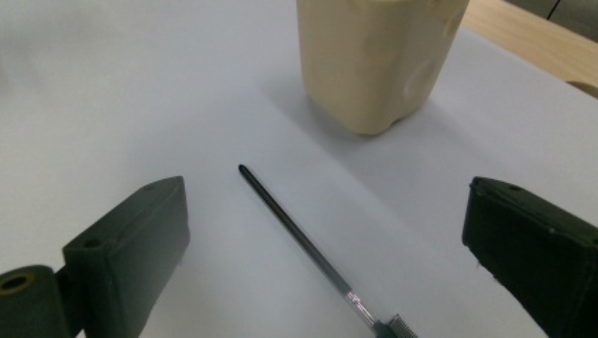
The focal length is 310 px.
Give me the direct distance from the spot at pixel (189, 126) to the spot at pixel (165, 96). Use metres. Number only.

0.046

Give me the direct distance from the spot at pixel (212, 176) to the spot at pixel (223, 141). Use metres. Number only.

0.032

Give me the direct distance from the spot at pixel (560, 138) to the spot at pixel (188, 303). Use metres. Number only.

0.276

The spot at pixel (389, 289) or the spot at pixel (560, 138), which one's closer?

spot at pixel (389, 289)

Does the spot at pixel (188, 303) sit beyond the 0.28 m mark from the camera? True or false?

False.

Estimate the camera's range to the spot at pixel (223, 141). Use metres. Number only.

0.240

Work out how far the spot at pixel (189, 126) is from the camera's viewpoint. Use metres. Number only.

0.251

